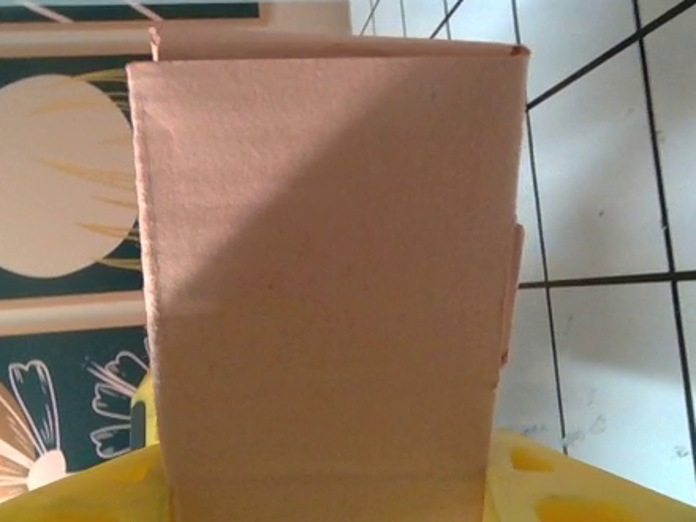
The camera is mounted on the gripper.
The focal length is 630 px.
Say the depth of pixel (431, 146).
It's 6.6 cm away.

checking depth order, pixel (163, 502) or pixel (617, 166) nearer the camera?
The nearer one is pixel (163, 502).

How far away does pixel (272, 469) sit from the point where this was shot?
Depth: 7.6 cm.

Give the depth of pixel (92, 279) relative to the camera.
Roughly 76.2 cm from the viewpoint.

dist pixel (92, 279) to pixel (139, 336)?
Roughly 9.2 cm in a straight line.

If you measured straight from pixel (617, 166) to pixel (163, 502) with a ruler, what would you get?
I'd say 26.4 cm.

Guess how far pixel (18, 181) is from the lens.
Pixel (18, 181) sits about 75.1 cm away.

